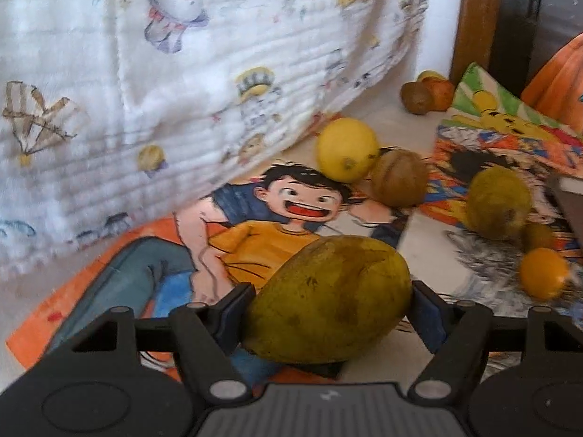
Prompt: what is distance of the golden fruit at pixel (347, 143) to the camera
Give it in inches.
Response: Maybe 10.6 inches.

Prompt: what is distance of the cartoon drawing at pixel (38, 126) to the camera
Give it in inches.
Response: Maybe 3.7 inches.

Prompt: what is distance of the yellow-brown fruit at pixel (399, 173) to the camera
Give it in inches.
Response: Maybe 10.2 inches.

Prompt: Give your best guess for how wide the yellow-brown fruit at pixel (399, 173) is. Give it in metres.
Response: About 0.044 metres, judging by the image.

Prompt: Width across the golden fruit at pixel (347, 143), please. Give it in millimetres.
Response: Looks like 49 millimetres.

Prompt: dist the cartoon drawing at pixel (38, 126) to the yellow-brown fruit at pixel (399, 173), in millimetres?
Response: About 230 millimetres.

